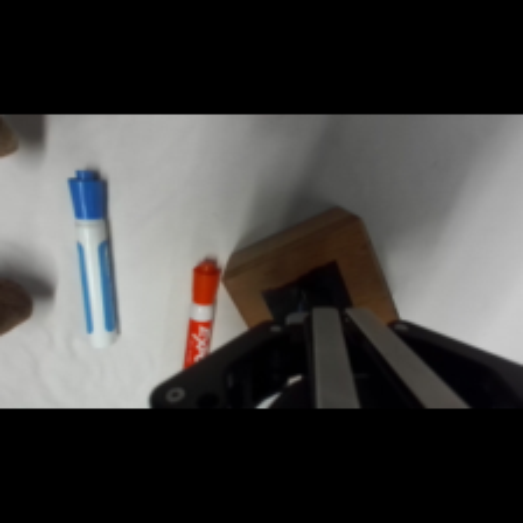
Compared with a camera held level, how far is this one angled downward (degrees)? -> 72°
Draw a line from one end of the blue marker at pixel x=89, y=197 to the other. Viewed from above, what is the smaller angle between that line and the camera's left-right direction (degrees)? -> 86°
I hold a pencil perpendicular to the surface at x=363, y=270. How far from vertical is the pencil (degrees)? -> 4°
